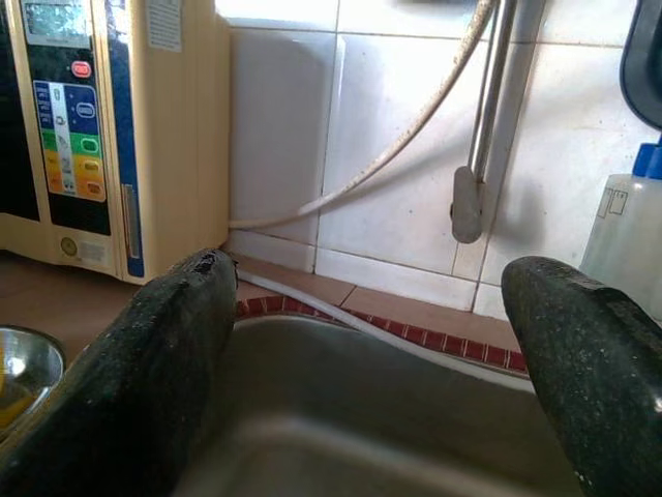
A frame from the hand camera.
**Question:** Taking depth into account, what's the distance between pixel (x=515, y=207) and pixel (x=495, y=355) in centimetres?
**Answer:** Approximately 15.1 cm.

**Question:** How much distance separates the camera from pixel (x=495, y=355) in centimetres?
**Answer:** Approximately 39.4 cm.

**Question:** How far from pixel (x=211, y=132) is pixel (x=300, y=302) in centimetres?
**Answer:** Approximately 20.6 cm.

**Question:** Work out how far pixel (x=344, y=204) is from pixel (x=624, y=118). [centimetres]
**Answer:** Approximately 28.4 cm.

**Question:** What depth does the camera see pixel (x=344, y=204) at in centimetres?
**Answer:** Approximately 48.6 cm.

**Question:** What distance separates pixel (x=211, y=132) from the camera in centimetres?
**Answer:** Approximately 43.9 cm.

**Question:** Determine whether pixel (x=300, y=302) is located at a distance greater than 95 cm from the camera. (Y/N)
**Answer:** N.

